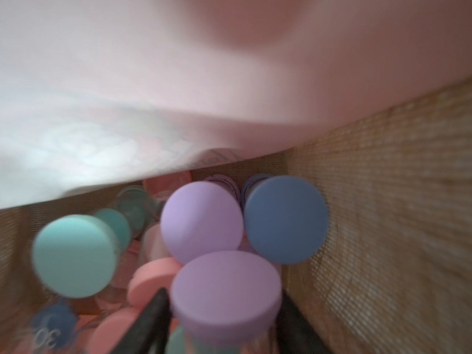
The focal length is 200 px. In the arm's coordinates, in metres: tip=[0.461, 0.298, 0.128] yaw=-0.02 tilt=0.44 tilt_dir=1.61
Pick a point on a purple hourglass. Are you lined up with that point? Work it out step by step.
Purple hourglass: pixel (225, 288)
Spot straight below the gripper: (226, 297)
Offset right in the image ~ 0.000 m
Offset up in the image ~ 0.012 m
Image right, in the arm's axes = (cos(yaw), sin(yaw)) = (cos(-0.02), sin(-0.02)) = (1.000, -0.020)
Image up, in the arm's axes = (-sin(yaw), cos(yaw)) = (0.020, 1.000)
Move = offset right * image right + offset up * image up = 0.000 * (1.000, -0.020) + 0.012 * (0.020, 1.000) = (0.000, 0.012) m
Goal = tip + move = (0.461, 0.298) + (0.000, 0.012) = (0.461, 0.310) m
Length of the move = sqrt(0.000**2 + 0.012**2) = 0.012 m
Lined up (within 0.02 m)? 0.012 < 0.02, so yes
